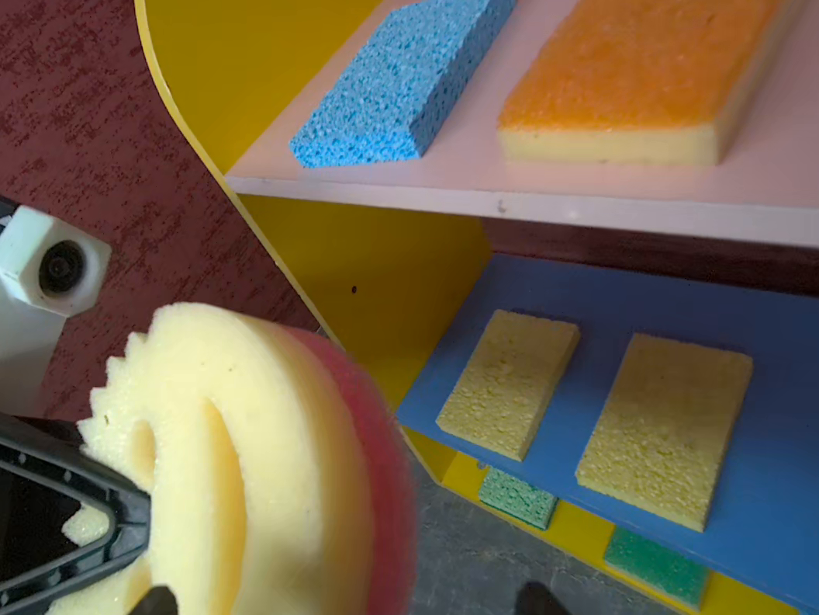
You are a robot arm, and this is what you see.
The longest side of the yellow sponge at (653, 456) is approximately 12.0 cm.
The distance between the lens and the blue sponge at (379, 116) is 23.7 cm.
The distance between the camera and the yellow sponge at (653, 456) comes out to 34.6 cm.
